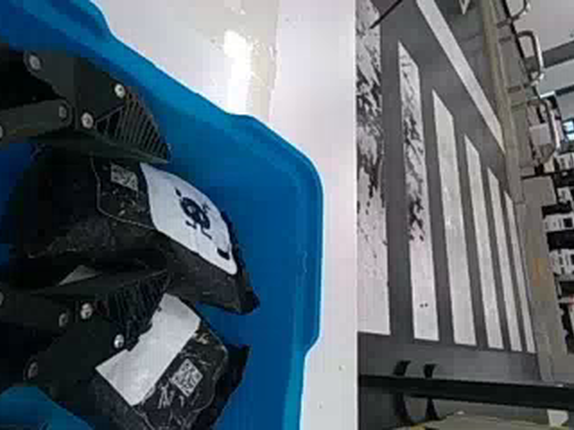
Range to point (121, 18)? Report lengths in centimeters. 26.0 centimeters.
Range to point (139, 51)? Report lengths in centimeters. 26.7 centimeters.
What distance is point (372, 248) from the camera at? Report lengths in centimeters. 208.9 centimeters.
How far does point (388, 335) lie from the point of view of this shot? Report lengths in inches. 80.8 inches.
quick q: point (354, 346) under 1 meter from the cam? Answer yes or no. Yes.
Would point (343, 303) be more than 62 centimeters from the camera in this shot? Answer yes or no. No.
